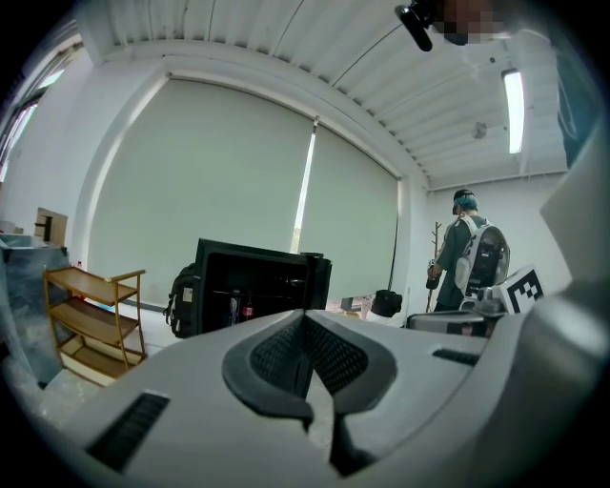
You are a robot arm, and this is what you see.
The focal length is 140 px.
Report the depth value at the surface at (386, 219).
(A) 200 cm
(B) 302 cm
A
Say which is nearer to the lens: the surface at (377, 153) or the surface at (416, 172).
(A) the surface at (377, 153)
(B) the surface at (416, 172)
A
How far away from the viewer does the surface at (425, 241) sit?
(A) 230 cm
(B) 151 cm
A
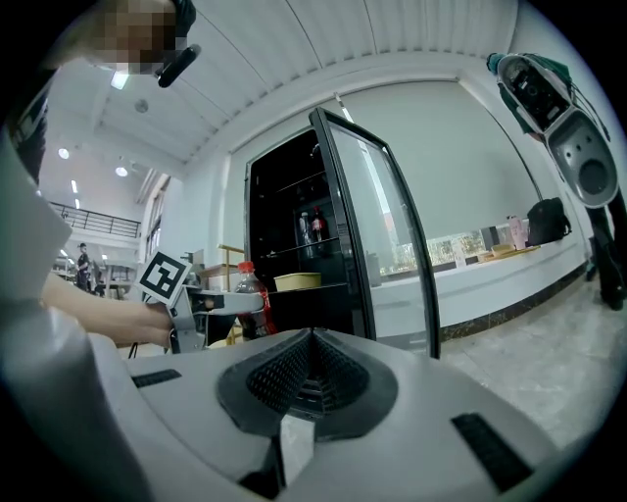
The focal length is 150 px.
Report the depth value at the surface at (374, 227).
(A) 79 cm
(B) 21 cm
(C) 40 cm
C
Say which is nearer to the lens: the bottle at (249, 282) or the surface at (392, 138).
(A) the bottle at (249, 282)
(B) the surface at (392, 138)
A
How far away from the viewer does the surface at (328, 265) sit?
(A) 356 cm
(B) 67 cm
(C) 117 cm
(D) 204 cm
B
